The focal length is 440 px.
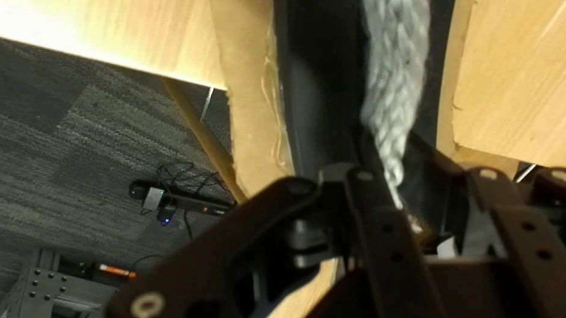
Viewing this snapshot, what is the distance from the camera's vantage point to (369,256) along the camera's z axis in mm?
87

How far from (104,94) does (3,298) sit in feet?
2.630

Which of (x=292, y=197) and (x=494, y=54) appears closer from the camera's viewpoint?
(x=292, y=197)

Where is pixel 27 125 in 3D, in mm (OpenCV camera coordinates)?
(-634, -84, 1153)

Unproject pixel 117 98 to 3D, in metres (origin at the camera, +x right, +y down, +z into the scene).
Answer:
(-0.421, -0.156, 1.163)

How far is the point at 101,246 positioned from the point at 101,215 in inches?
5.23

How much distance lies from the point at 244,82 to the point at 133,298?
11.5cm

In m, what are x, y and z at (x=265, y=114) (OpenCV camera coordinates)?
(-0.007, -0.019, 0.193)

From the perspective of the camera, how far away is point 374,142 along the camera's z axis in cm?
14.8

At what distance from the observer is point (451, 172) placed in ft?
0.408

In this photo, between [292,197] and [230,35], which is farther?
[230,35]

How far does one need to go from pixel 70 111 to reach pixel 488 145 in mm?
1084

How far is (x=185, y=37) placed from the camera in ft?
0.733

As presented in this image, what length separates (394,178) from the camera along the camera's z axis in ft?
0.499

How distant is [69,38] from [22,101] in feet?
3.441

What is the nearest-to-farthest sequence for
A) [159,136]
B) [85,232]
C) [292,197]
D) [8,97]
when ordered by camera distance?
[292,197] < [8,97] < [159,136] < [85,232]

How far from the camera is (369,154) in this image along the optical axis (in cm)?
14.4

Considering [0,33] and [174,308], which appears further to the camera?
[0,33]

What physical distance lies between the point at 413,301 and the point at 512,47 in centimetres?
25.9

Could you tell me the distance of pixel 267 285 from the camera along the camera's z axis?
0.107 meters

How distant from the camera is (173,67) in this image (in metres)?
0.231

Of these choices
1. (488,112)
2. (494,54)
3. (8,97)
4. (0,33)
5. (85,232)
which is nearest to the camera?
(0,33)

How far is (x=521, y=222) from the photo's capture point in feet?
0.308
